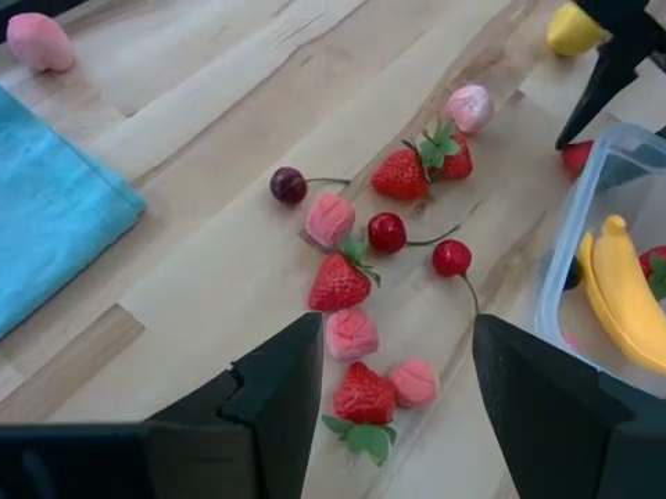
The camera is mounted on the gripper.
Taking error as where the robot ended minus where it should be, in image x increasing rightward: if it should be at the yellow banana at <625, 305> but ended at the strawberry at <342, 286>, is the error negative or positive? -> negative
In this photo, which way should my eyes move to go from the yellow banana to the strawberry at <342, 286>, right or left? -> left
